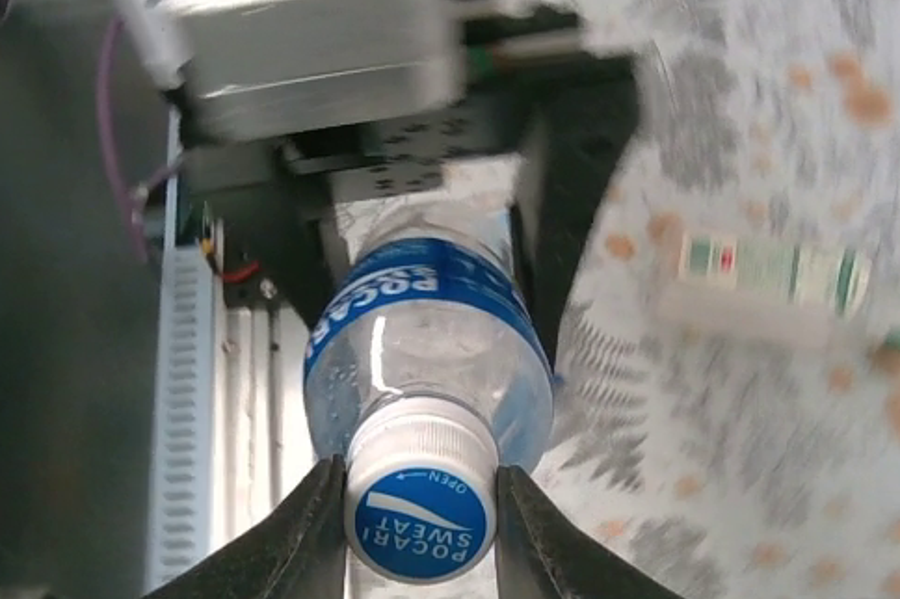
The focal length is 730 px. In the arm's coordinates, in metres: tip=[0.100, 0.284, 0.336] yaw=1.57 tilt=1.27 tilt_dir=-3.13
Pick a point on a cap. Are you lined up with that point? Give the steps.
Cap: at (421, 519)
Where the gripper would land if lowered straight down: (424, 478)
Error right in the picture ≈ 0.001 m
Error up in the picture ≈ -0.017 m
Picture right, in the arm's axes = (cos(yaw), sin(yaw)) = (cos(1.57), sin(1.57)) = (0.001, 1.000)
Picture up, in the arm's axes = (-sin(yaw), cos(yaw)) = (-1.000, 0.001)
Move = error right * picture right + error up * picture up = 0.001 * (0.001, 1.000) + (-0.017) * (-1.000, 0.001) = (0.017, 0.001) m
Target = tip + move = (0.100, 0.284) + (0.017, 0.001) = (0.117, 0.285) m
Length of the move = sqrt(0.017^2 + 0.001^2) = 0.017 m
Lined up (within 0.02 m)? 0.017 < 0.02, so yes
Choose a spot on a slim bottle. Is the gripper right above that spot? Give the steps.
Slim bottle: at (774, 276)
Where the gripper would land if lowered straight down: (424, 478)
Error right in the picture ≈ 0.204 m
Error up in the picture ≈ 0.201 m
Picture right, in the arm's axes = (cos(yaw), sin(yaw)) = (cos(1.57), sin(1.57)) = (0.001, 1.000)
Picture up, in the arm's axes = (-sin(yaw), cos(yaw)) = (-1.000, 0.001)
Move = error right * picture right + error up * picture up = 0.204 * (0.001, 1.000) + 0.201 * (-1.000, 0.001) = (-0.201, 0.204) m
Target = tip + move = (0.100, 0.284) + (-0.201, 0.204) = (-0.101, 0.488) m
Length of the move = sqrt((-0.201)^2 + 0.204^2) = 0.286 m
Lined up (within 0.02 m)? 0.286 >= 0.02, so no
